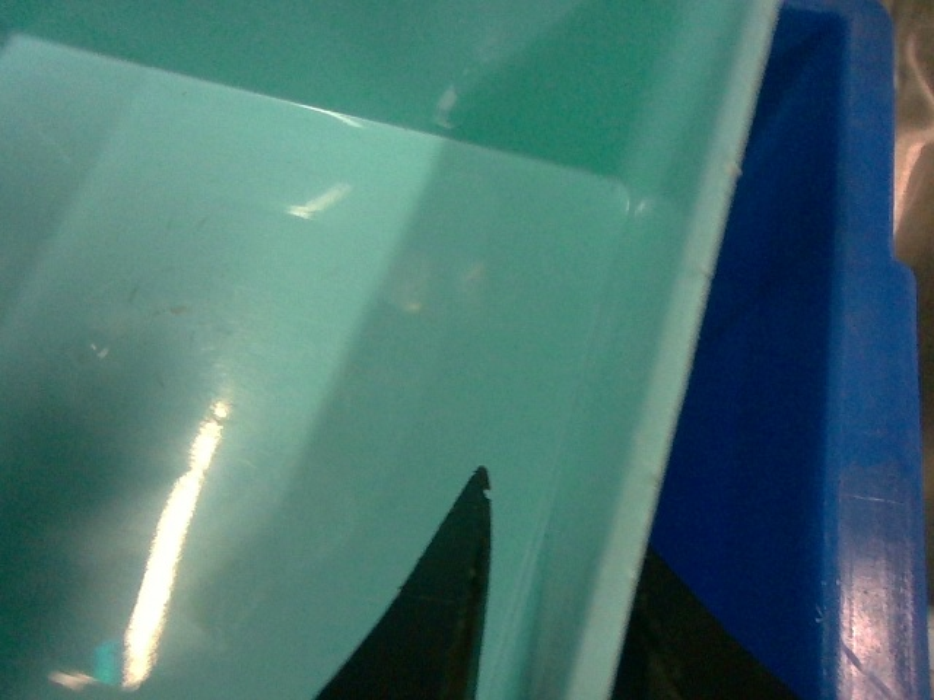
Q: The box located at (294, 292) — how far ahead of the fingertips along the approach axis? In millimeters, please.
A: about 87mm
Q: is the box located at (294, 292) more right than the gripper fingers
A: no
